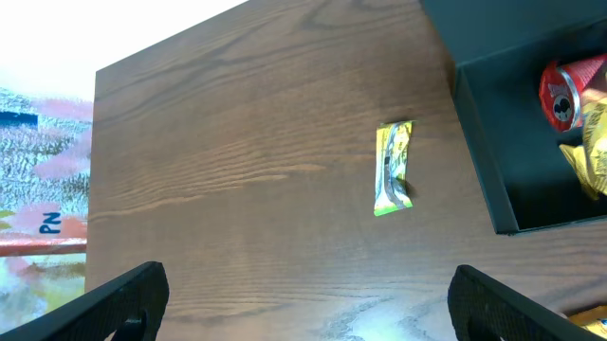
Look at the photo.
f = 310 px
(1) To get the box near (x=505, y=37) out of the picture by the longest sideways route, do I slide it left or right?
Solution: Left.
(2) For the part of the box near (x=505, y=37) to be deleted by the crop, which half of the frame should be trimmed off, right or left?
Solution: Right.
